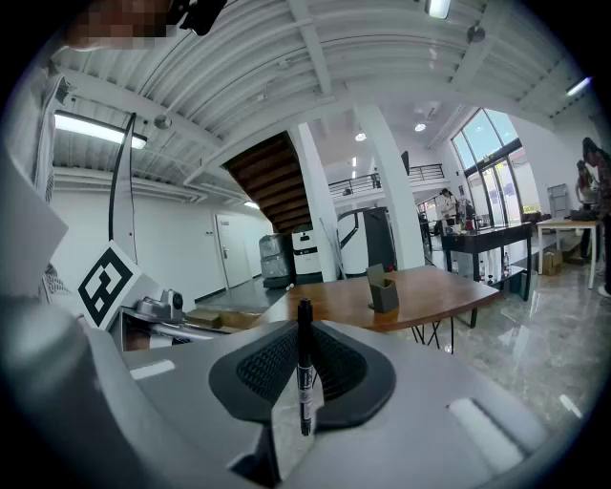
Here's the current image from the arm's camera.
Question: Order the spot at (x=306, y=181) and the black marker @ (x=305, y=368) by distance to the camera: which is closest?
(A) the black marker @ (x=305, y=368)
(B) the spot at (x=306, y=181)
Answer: A

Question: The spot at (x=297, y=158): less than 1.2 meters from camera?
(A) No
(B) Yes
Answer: A

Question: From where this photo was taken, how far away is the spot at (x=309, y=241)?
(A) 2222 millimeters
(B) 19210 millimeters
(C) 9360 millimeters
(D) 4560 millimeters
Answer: A

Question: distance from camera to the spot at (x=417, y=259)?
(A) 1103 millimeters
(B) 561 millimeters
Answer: A

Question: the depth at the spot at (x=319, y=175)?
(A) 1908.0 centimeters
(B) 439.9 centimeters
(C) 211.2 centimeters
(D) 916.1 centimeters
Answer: C

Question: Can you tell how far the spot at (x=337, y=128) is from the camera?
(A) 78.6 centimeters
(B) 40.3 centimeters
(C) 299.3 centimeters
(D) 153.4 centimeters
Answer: C

